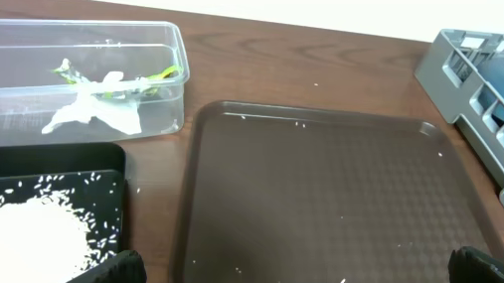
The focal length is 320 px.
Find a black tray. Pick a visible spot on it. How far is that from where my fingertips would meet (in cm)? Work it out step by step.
Where the fingertips would meet: pixel (295, 265), depth ~ 9.5 cm
Black tray: pixel (330, 212), depth ~ 41.4 cm
Forward = object depth - fingertip depth = 41.4 - 9.5 = 31.9 cm
Right of the fingertips ~ 4.1 cm
Down from the fingertips ~ 4.4 cm
Straight-line distance = sqrt(forward**2 + right**2 + down**2) = sqrt(31.9**2 + 4.1**2 + 4.4**2) = 32.5 cm
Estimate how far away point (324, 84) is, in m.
0.590
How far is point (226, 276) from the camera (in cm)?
33.5
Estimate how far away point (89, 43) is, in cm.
43.4
